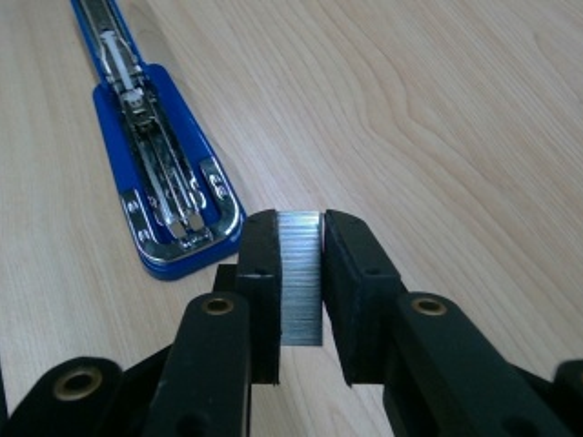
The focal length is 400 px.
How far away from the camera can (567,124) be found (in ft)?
0.774

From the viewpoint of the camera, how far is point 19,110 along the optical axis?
23.7cm

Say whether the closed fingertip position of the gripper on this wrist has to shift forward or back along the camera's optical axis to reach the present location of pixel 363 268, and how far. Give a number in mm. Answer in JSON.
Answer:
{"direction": "back", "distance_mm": 35}

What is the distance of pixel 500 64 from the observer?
25.5 cm

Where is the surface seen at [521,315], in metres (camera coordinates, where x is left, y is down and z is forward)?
(-0.107, 0.045, 0.190)

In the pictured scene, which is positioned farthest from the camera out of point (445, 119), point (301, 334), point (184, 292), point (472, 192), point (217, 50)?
point (217, 50)

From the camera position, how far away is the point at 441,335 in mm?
64

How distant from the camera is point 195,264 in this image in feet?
0.622

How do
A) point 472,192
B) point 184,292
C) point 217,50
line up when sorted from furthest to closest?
1. point 217,50
2. point 472,192
3. point 184,292

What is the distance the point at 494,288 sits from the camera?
195 millimetres

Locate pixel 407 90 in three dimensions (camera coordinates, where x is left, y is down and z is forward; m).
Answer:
(-0.070, -0.079, 0.246)

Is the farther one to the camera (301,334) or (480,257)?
(480,257)

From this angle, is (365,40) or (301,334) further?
(365,40)

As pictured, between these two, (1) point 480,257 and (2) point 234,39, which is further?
(2) point 234,39

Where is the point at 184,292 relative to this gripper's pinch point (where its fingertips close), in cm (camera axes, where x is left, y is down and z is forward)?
(5.4, 2.8, 7.9)

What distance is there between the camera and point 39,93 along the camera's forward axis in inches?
9.56

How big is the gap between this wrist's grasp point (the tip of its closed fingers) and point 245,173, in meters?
0.116

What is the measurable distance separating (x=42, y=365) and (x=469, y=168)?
0.238 m

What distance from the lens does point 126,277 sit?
19.4cm

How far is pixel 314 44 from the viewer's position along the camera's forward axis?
0.858ft

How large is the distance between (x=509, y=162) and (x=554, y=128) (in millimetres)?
39

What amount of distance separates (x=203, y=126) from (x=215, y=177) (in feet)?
0.163

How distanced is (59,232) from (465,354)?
20.8 centimetres

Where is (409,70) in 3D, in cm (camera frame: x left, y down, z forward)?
(-7.3, -9.3, 25.3)

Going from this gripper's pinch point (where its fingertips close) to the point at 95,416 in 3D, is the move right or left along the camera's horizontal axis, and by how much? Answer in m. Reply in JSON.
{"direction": "left", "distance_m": 0.028}

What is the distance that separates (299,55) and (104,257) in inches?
6.79

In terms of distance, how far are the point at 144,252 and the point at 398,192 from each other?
0.134m
